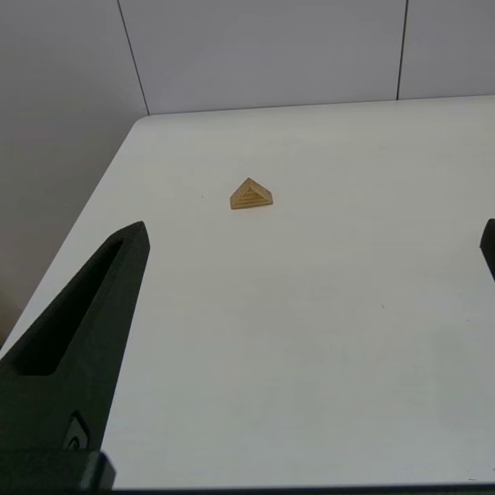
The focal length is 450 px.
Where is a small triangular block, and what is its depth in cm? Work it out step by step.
Location: (250, 196)
Endpoints: (231, 195), (267, 190)
Apparent size = √((267 − 231)² + (195 − 190)²) = 36 px
Actual size ≈ 4.3 cm
Depth = focal length × actual size ÷ apparent size = 450 × 4.3 ÷ 36 = 53.8 cm
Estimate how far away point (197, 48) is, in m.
0.651
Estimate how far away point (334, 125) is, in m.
0.651
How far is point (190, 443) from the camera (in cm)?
29.7
